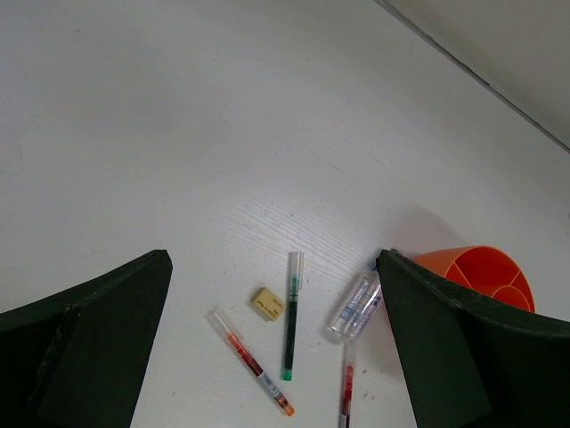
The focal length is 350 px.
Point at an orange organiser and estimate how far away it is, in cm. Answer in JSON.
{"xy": [484, 269], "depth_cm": 42.4}
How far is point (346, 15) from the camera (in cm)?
48.6
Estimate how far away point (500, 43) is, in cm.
52.4
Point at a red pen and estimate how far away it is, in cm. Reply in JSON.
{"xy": [349, 347], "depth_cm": 41.2}
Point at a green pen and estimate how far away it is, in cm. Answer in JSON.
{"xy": [296, 258], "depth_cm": 40.4}
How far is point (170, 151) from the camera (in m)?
0.370
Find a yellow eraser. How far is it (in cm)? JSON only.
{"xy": [270, 305], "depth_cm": 37.3}
